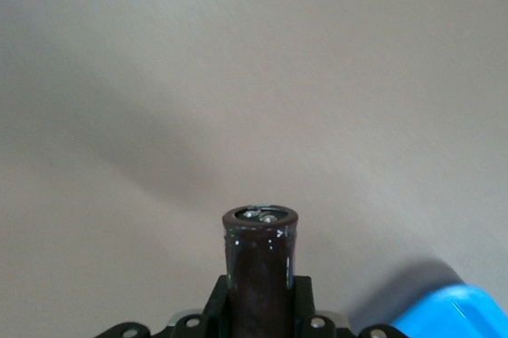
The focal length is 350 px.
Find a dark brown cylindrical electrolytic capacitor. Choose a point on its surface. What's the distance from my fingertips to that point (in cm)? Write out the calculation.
Where the fingertips would meet: at (263, 308), depth ≈ 16.4 cm
Dark brown cylindrical electrolytic capacitor: at (259, 231), depth ≈ 12.4 cm
Ahead = object depth − fingertip depth = 12.4 − 16.4 = -4.0 cm
Right of the fingertips ≈ 0.1 cm
Down from the fingertips ≈ -4.3 cm
Distance = √(ahead² + right² + down²) = √((-4.0)² + 0.1² + (-4.3)²) = 5.9 cm
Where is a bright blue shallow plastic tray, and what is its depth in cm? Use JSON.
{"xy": [458, 323], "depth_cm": 30.8}
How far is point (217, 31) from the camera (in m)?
0.23
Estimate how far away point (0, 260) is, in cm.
25.0
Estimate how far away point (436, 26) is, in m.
0.25
